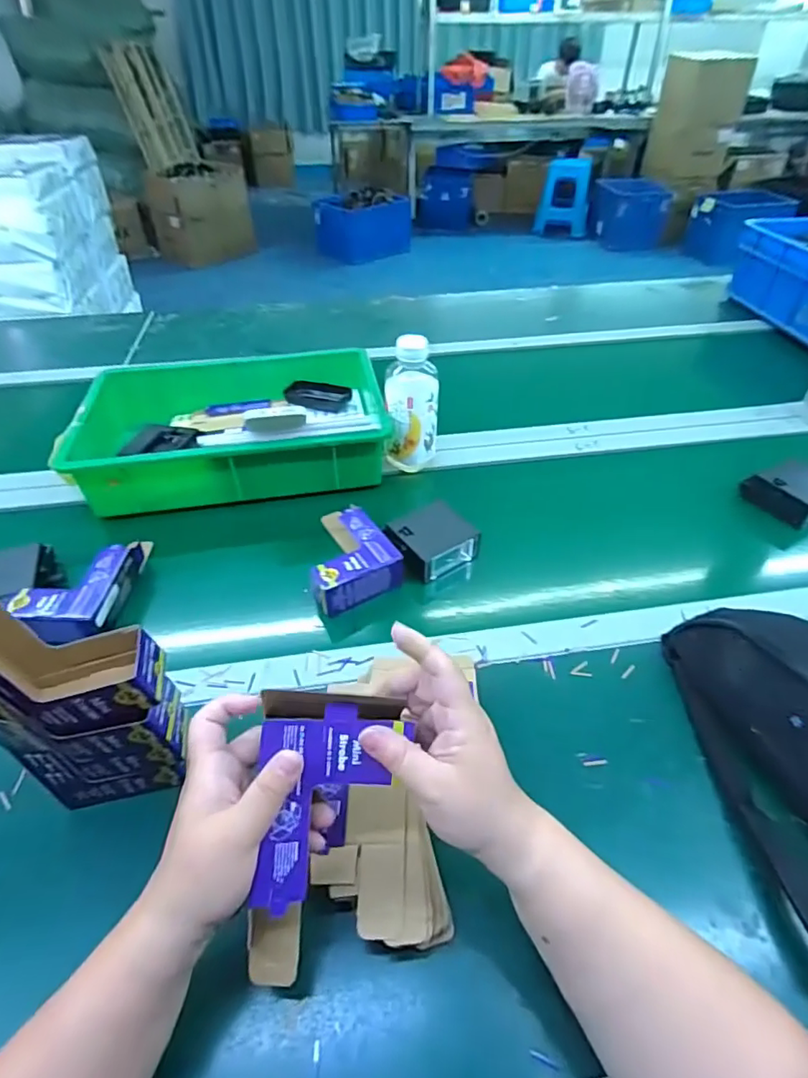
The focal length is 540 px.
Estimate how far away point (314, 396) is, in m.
0.859
